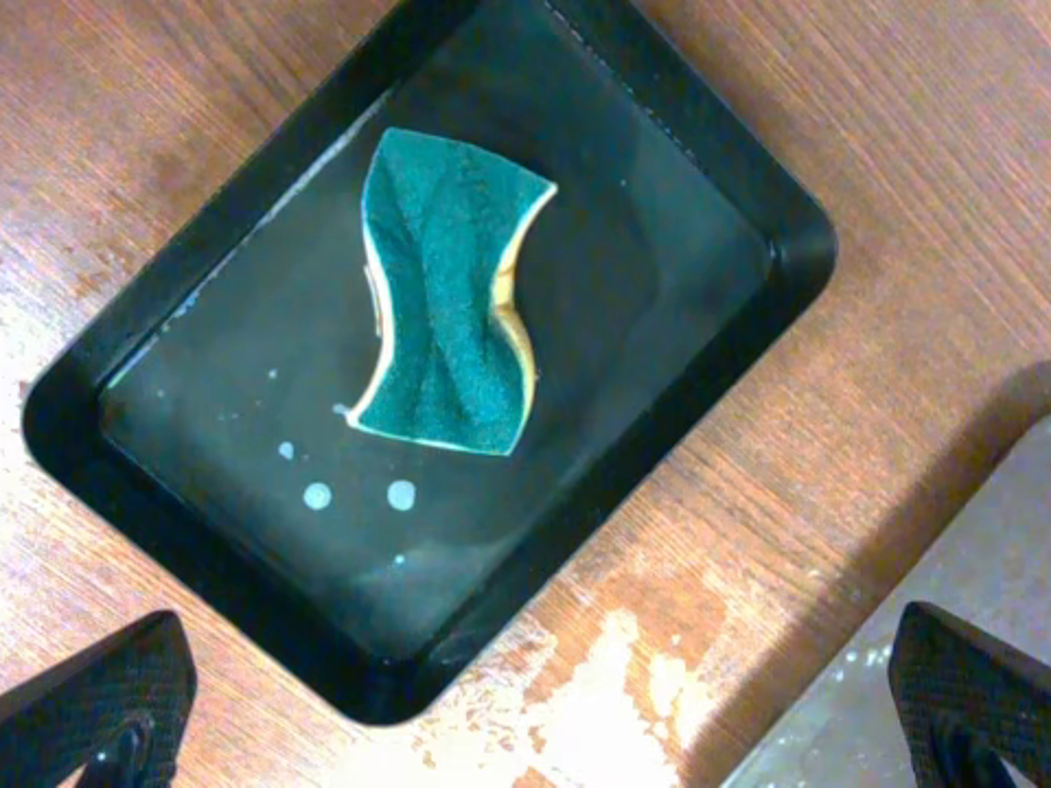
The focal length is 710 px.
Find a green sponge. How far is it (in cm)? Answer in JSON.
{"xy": [447, 296], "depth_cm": 26.9}
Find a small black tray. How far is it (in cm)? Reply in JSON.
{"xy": [132, 473], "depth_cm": 28.6}
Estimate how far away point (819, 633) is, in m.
0.34
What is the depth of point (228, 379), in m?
0.29
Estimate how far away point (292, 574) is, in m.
0.30
